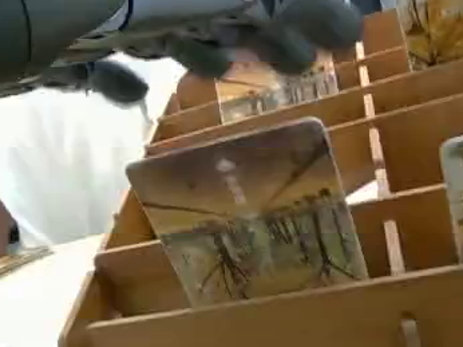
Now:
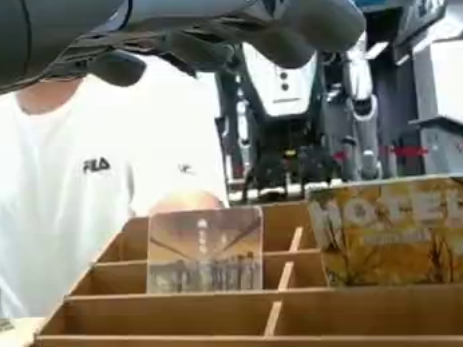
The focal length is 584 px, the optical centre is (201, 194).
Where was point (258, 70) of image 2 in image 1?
out of view
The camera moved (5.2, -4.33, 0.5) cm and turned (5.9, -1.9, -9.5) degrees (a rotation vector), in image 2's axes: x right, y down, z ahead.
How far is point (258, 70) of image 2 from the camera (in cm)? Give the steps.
In image 1: out of view, so can't triangulate
Depth ~ 214.1 cm
